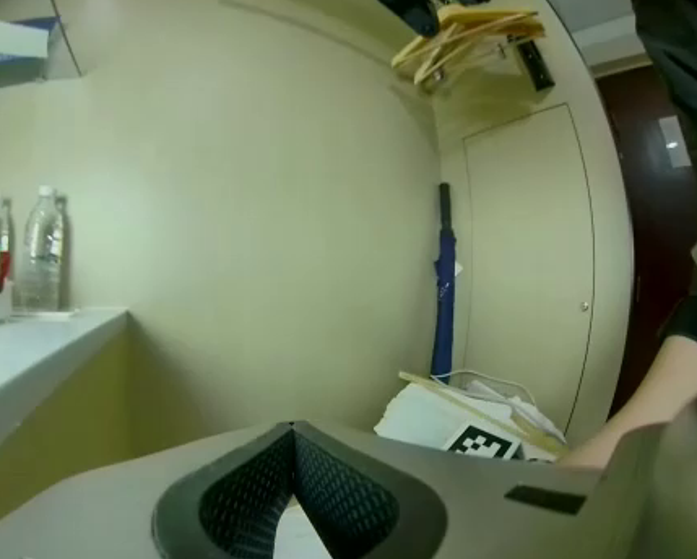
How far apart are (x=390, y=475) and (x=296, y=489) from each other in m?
0.054

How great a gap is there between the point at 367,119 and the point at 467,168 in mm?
378

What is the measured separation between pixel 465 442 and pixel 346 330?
1.195 feet

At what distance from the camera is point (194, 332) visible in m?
0.401

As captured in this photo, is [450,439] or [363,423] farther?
[363,423]

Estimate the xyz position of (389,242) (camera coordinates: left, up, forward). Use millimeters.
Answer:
(-115, 103, 701)

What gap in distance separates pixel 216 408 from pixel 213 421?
0.032 meters

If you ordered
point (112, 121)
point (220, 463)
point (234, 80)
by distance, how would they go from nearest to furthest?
point (220, 463) → point (112, 121) → point (234, 80)

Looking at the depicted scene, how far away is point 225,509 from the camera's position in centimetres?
4.9

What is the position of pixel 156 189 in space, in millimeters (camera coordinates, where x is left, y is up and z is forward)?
(350, 181, 362)

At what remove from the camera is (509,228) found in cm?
70.9

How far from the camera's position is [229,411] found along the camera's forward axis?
435 millimetres

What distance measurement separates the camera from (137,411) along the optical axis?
0.321 metres

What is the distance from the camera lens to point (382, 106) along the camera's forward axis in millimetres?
712

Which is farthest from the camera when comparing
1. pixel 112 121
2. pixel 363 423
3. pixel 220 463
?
pixel 363 423

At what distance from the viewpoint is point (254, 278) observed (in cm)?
47.7

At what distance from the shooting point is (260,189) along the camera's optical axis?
48.7 centimetres

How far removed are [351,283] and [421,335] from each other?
0.332m

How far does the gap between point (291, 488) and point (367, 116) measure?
0.829 meters

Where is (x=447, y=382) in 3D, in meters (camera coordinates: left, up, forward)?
(-0.330, -0.325, 0.753)

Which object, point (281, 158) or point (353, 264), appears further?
point (353, 264)

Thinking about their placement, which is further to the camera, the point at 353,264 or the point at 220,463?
the point at 353,264

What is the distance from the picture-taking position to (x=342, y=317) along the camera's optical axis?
60.6cm
